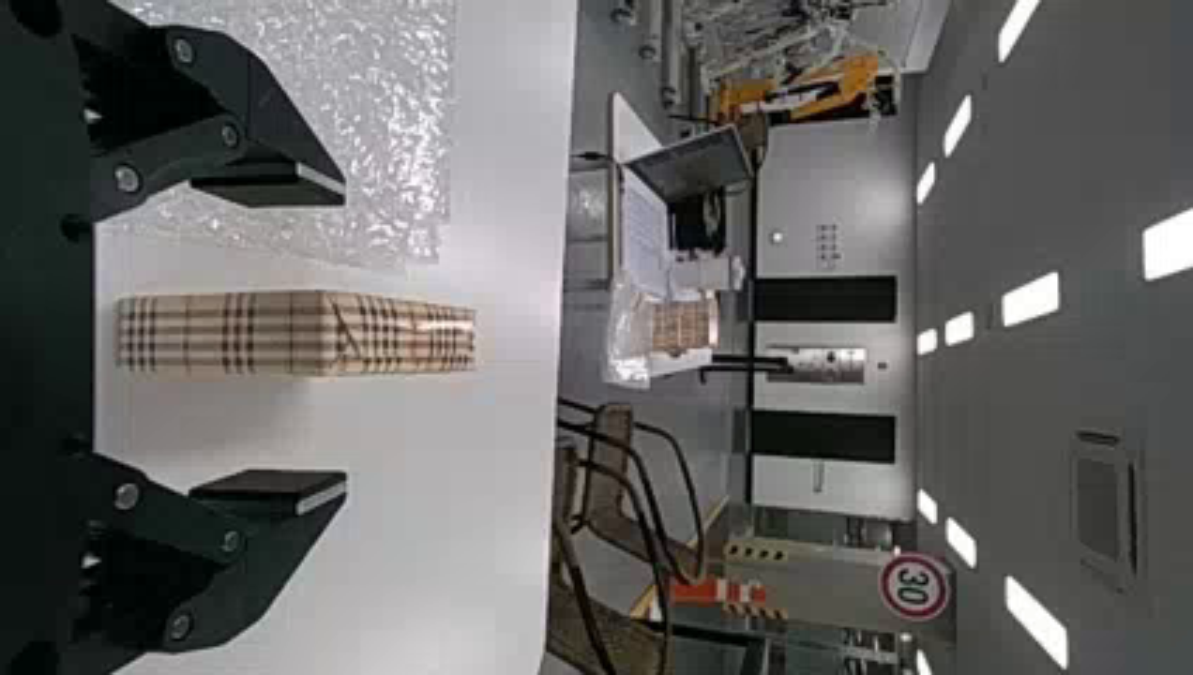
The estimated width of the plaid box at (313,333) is 2.9 centimeters.
